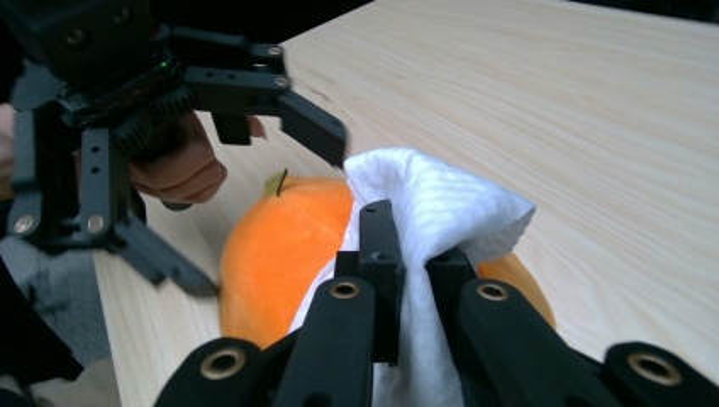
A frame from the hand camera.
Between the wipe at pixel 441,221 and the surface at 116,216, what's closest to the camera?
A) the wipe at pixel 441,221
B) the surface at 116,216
A
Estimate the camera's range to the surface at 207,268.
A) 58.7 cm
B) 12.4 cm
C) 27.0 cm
C
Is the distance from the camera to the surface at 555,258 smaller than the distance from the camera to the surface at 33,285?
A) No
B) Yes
B
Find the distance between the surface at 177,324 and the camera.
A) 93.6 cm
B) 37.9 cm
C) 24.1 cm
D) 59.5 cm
C
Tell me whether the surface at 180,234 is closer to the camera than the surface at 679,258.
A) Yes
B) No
B
